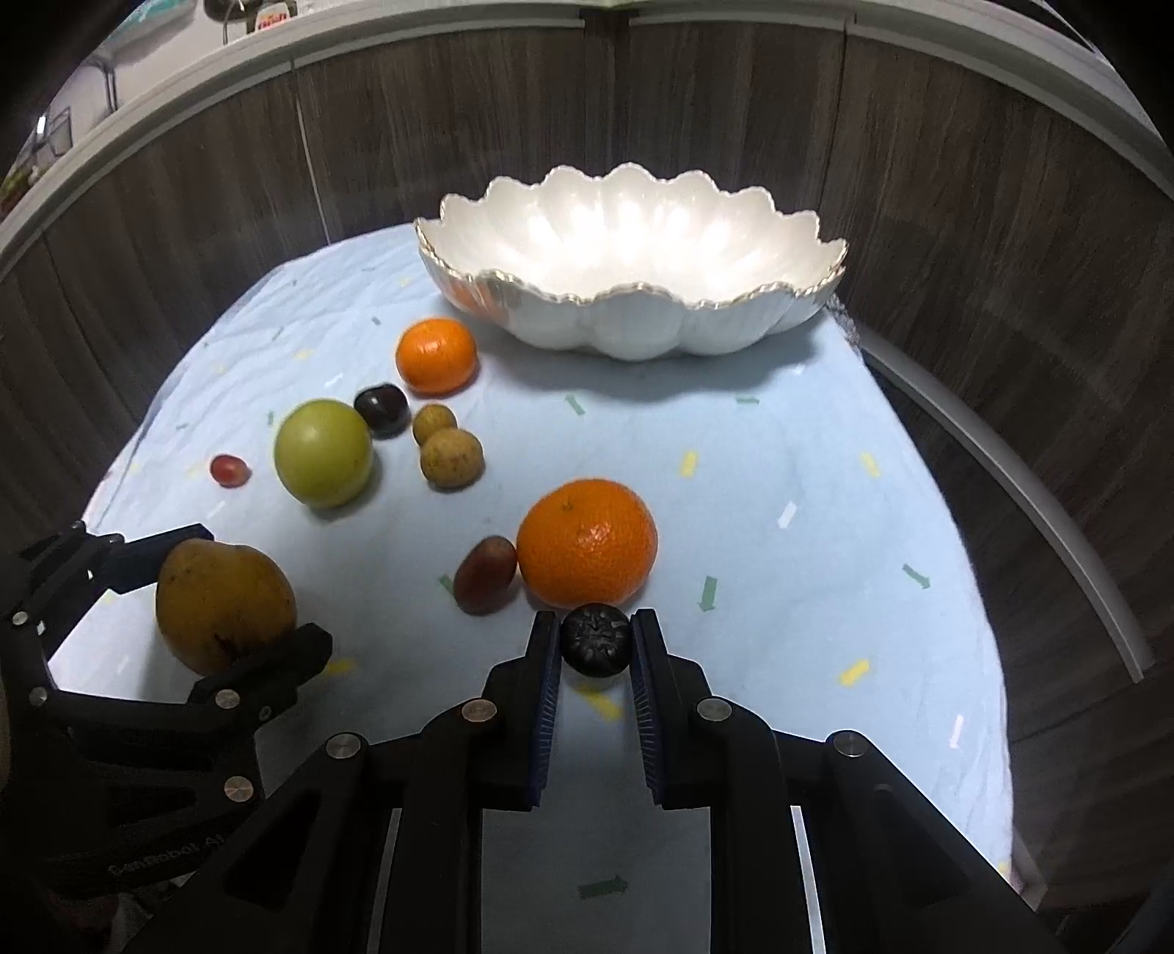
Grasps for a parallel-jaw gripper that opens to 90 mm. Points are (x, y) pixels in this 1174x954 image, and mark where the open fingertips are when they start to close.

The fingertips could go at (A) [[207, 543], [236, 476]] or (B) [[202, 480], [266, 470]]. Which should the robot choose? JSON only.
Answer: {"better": "B", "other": "finger_hits_object"}

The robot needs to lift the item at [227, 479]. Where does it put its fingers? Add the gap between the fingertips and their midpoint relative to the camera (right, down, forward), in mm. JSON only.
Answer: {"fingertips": [[219, 501], [244, 453]], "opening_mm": 35, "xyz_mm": [-205, -16, 196]}

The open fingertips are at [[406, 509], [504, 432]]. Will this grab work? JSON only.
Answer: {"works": true}

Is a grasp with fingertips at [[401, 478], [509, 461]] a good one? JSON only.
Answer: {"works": true}

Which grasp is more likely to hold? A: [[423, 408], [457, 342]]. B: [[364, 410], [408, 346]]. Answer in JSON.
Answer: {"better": "A", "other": "slips"}

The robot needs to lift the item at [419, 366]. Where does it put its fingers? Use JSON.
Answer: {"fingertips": [[393, 376], [488, 366]]}

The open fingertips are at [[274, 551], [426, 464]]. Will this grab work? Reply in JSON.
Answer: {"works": false, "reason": "slips"}

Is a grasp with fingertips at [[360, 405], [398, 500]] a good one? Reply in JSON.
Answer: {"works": false, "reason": "slips"}

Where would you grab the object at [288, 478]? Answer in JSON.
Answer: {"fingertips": [[266, 510], [404, 429]]}

